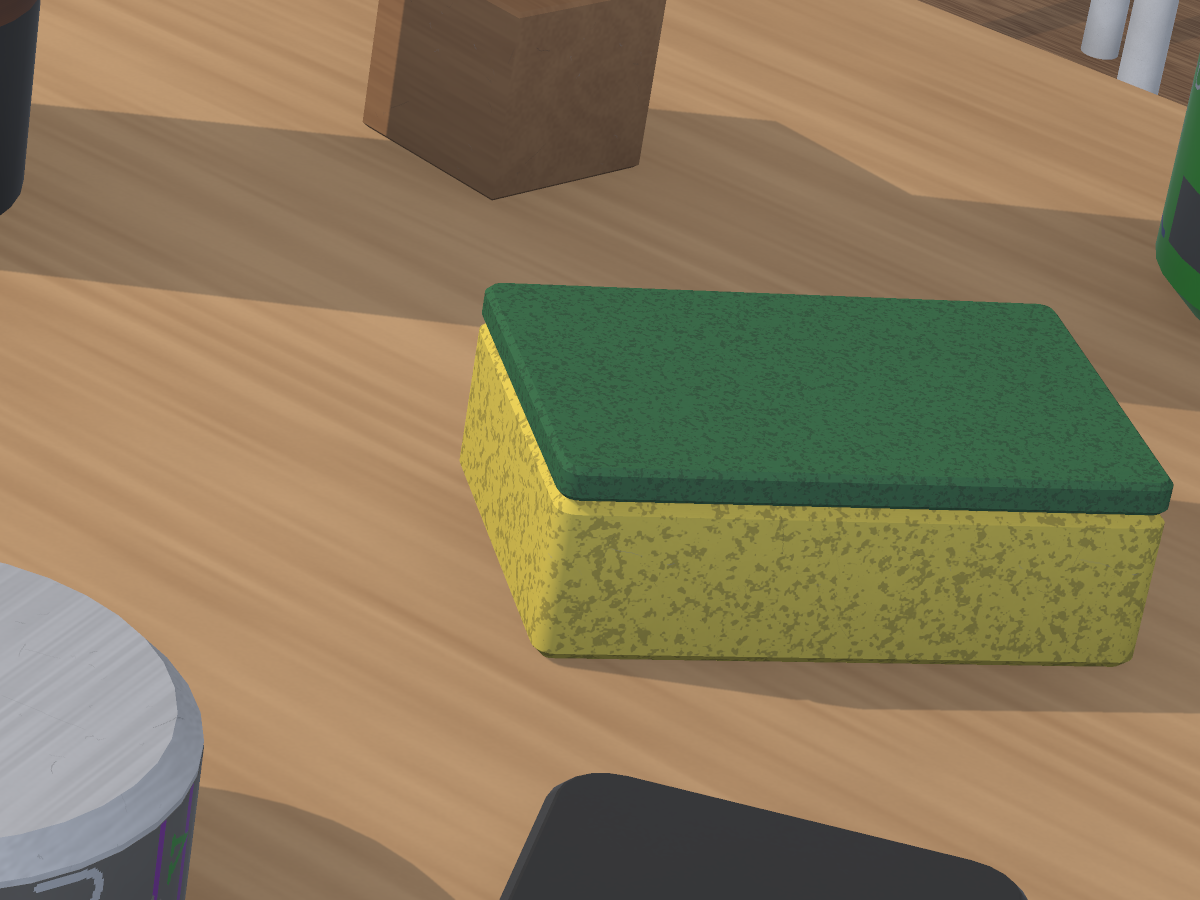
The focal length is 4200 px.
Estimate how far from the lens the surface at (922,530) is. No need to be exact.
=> 67 cm
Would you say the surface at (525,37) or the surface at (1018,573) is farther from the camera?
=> The surface at (525,37)
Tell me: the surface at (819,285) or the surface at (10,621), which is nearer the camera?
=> The surface at (10,621)
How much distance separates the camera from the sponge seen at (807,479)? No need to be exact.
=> 66 cm
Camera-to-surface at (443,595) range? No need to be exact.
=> 68 cm
